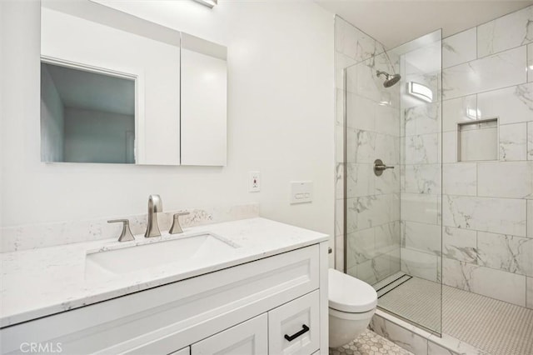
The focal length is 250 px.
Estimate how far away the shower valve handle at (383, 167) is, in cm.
209.0
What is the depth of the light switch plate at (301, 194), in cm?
170.0
